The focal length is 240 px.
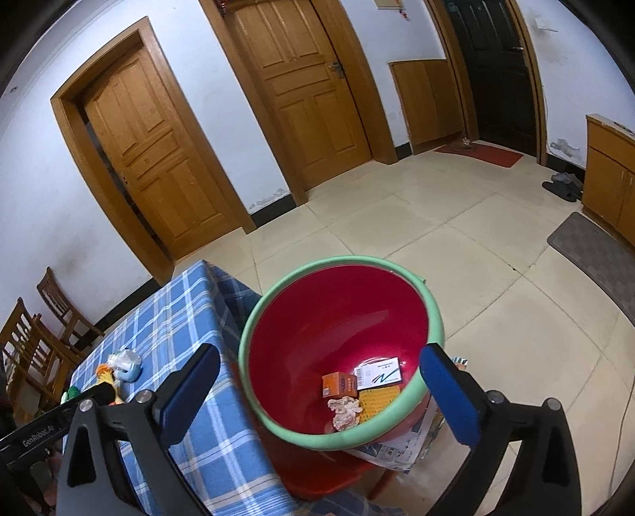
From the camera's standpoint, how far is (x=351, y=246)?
1.258m

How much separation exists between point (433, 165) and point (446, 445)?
1867 millimetres

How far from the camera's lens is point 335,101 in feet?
5.523

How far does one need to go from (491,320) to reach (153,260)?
2.240 meters

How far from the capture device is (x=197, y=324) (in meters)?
0.316

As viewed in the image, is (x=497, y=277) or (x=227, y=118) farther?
(x=227, y=118)

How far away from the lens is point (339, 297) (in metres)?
0.375

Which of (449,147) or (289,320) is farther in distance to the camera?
(449,147)

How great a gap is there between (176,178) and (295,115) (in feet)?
3.533

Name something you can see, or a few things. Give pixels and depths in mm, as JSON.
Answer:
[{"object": "small orange box", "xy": [337, 386], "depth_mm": 401}, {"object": "red basin", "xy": [337, 318], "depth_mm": 405}, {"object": "tiled floor", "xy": [457, 222], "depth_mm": 1090}]

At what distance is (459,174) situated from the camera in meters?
1.424

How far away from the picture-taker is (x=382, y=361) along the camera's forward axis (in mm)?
439

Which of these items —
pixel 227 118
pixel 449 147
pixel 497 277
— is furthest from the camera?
pixel 449 147

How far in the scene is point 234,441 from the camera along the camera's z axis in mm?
172

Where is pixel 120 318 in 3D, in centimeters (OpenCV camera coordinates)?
(-192.6, 41.8, 175.9)

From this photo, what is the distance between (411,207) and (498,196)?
58.1 cm

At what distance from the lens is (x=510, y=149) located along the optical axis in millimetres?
1490

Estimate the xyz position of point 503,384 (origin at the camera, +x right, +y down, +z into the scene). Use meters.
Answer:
(0.549, 0.321, 0.512)
